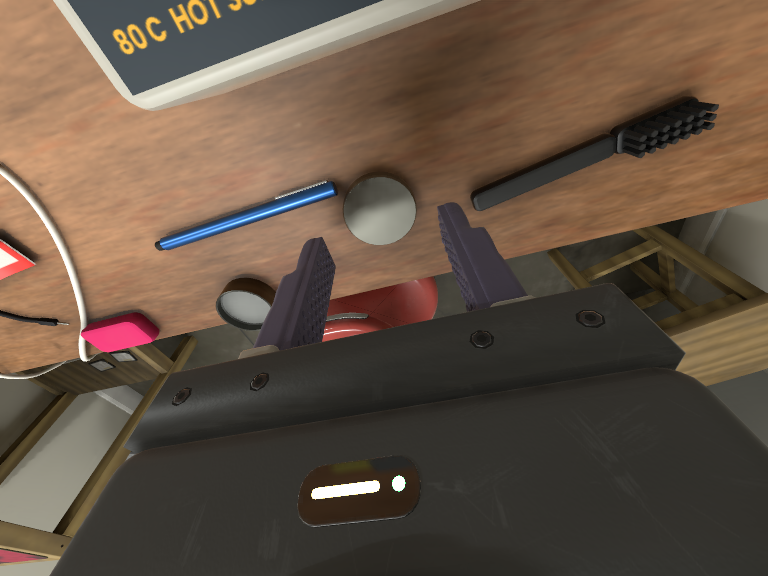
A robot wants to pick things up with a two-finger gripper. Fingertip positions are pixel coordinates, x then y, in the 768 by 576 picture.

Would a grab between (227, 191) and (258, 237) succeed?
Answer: Yes

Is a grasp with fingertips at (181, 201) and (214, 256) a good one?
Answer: Yes

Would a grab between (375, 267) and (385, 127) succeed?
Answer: Yes

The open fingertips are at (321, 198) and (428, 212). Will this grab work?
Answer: No

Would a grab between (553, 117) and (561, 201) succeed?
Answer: Yes

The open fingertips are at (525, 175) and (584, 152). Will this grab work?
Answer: No

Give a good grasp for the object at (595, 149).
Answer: [[613, 90], [633, 177]]

